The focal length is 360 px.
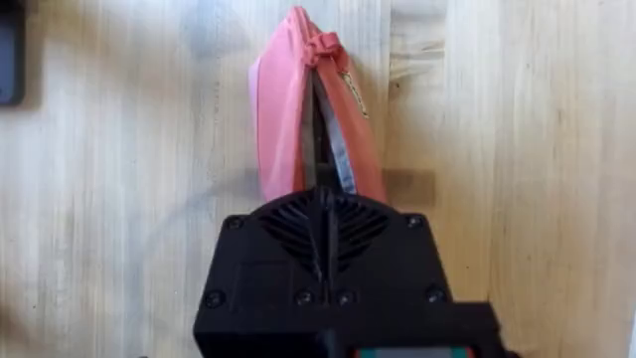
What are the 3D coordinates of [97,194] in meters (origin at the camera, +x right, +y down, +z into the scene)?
(-0.179, 0.016, 0.290)

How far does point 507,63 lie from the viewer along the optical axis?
304mm

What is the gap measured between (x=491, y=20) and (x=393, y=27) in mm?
83

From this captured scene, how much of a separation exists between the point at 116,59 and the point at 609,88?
409 millimetres

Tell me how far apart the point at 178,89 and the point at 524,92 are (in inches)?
11.24

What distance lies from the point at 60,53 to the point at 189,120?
114 millimetres

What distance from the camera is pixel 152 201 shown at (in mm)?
292

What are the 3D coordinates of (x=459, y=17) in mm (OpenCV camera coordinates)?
(114, -130, 302)

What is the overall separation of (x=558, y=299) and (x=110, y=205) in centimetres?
37.9

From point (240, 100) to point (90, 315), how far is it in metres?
0.211

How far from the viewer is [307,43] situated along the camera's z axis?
0.703ft

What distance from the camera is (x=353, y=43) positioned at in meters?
0.298

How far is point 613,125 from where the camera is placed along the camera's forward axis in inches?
12.17

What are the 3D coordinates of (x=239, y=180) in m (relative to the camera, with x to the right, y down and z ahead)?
(-0.067, 0.005, 0.295)

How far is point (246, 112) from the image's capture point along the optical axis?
0.295 metres

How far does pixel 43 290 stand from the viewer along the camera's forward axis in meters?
0.290

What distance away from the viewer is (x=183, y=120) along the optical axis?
293 mm

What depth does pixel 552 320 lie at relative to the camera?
1.010 feet
